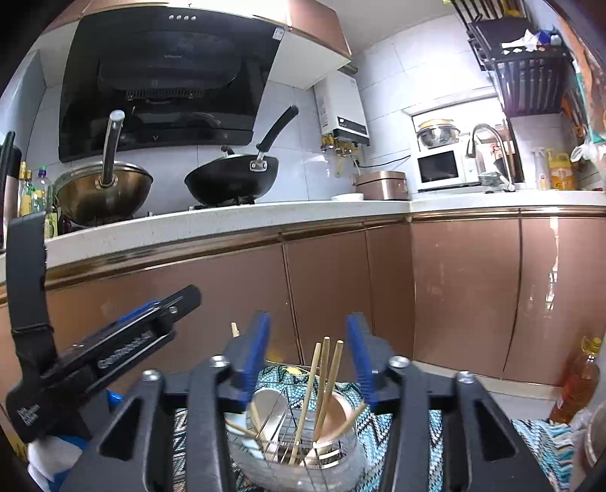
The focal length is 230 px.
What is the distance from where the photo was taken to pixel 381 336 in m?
0.744

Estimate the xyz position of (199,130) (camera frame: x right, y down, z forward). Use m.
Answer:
(-0.452, -0.530, 0.788)

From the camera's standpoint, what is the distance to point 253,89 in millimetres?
782

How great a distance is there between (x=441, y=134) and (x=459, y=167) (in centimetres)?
23.4

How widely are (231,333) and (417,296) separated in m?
0.764

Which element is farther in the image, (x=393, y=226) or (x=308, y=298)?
(x=393, y=226)

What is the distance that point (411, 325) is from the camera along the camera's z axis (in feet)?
2.951

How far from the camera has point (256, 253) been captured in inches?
17.63

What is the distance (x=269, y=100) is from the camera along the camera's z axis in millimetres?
1076

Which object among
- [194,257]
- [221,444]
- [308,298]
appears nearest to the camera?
[221,444]

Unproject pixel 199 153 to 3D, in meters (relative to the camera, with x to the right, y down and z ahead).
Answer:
(-0.474, -0.451, 0.862)

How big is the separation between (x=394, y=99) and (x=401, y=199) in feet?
2.473

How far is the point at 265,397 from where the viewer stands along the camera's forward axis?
8.01 inches

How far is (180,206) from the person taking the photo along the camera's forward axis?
837 millimetres

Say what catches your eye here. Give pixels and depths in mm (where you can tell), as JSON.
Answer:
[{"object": "oil bottle", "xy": [576, 382]}, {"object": "zigzag-patterned cloth", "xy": [377, 442], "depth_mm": 230}, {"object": "clear round utensil holder", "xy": [295, 454]}, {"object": "white countertop", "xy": [227, 223], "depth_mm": 398}, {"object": "microwave", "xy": [441, 168], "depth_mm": 1134}]

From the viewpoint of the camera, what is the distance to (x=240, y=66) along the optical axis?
65.6 centimetres

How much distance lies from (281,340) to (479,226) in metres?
0.726

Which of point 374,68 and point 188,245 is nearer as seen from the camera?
point 188,245
